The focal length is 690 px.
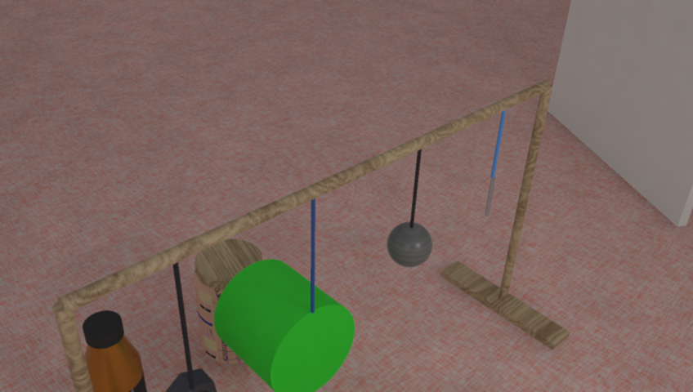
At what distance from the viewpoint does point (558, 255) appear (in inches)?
34.79

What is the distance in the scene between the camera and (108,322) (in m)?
0.55

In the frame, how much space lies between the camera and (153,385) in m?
0.69

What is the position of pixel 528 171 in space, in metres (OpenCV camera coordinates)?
(0.182, -0.025, 0.693)

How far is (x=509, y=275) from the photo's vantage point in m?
0.77

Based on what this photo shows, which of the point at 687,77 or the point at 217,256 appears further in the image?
the point at 687,77

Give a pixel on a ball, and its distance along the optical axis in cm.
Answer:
(409, 244), 58.4 cm

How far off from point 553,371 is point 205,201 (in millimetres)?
506

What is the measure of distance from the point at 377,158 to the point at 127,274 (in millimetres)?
203

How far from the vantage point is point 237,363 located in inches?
27.84

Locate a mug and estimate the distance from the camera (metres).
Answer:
(283, 327), 0.541 metres

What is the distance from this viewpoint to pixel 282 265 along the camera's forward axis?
0.61 metres

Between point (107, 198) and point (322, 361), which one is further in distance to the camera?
point (107, 198)

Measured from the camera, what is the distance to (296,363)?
21.98 inches

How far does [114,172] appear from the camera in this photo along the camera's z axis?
1013mm

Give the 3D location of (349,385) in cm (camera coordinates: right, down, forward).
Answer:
(0.3, 19.1, 69.6)

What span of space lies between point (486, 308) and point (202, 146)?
525 millimetres

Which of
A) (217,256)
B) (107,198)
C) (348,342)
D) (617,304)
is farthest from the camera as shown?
(107,198)

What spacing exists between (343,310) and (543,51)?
3.485 ft

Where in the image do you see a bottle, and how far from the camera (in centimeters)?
(111, 355), 55.2 centimeters
